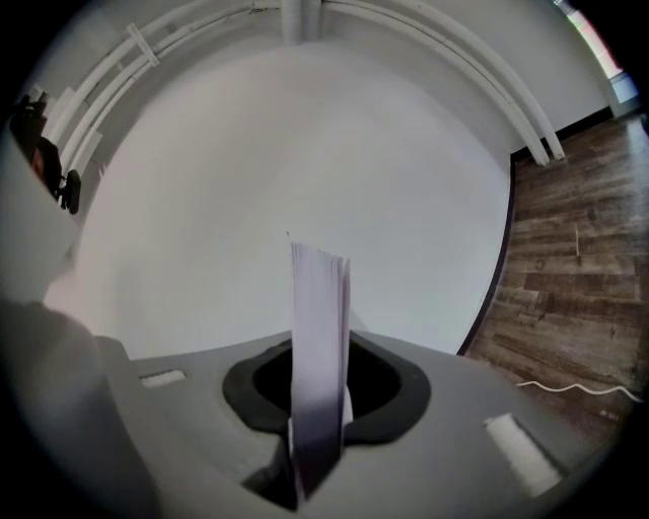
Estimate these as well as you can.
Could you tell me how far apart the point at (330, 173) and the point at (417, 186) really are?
roughly 32.6 centimeters
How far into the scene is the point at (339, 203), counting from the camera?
roughly 46.3 centimeters
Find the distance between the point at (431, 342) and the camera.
roughly 52.4 centimeters
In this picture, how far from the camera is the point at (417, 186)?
roughly 49.0 centimeters
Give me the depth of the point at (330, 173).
roughly 45.8 centimeters
